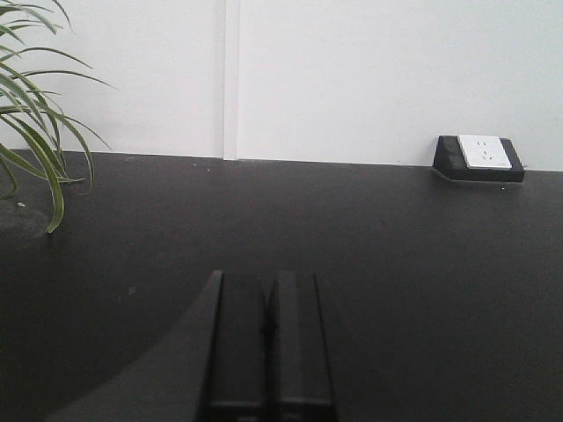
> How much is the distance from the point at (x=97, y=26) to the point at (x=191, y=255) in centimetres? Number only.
51.9
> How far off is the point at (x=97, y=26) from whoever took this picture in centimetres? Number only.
79.3
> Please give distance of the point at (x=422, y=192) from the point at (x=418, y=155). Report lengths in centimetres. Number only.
17.1
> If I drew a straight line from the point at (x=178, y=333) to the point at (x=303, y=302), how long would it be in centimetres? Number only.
2.9
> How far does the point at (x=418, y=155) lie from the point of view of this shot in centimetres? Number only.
91.0
